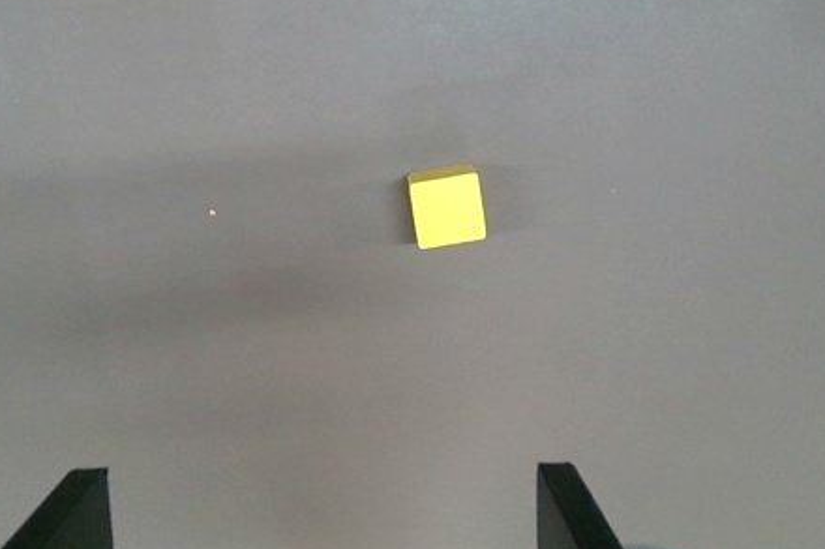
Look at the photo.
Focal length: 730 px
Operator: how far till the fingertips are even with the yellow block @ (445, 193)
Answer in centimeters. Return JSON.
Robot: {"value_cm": 36.2}
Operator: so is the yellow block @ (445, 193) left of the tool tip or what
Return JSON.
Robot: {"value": false}
